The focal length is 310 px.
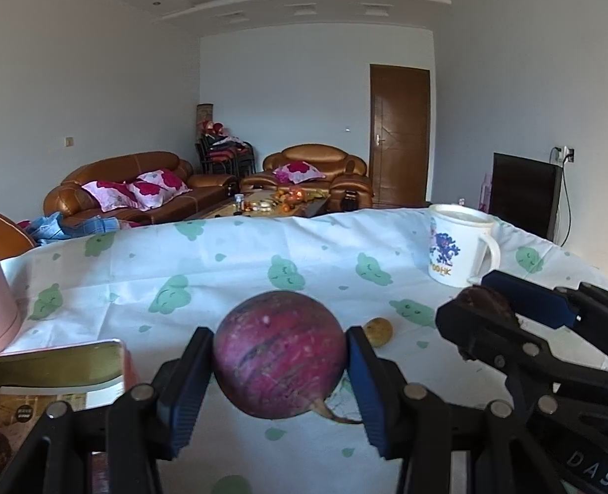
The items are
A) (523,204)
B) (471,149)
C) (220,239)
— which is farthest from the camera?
(471,149)

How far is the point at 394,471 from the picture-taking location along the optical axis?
143mm

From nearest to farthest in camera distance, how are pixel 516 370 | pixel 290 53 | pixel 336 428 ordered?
pixel 516 370
pixel 336 428
pixel 290 53

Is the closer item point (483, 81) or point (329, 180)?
point (483, 81)

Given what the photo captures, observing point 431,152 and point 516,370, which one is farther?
point 431,152

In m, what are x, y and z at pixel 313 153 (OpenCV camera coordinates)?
(0.136, -1.205, 3.789)

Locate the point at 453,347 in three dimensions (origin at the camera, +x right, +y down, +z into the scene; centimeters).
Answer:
(14.6, 9.5, 25.7)

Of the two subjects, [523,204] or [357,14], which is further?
[357,14]

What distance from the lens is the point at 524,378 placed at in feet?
0.245

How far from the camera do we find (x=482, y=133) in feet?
7.682

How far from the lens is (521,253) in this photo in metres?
0.398

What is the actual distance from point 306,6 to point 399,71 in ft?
5.136

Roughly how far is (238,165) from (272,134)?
737 millimetres

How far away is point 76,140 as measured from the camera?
2130 mm

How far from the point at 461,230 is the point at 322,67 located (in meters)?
4.284

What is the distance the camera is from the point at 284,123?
413.4cm

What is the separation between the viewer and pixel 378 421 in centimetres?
7.2

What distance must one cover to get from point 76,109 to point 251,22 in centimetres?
283.1

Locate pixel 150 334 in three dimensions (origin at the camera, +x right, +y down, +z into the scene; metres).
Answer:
(-0.150, 0.086, 0.263)

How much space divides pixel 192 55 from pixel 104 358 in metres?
4.981

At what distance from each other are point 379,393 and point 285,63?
4652mm

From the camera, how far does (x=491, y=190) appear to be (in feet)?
5.804

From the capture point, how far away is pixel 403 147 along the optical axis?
4008mm
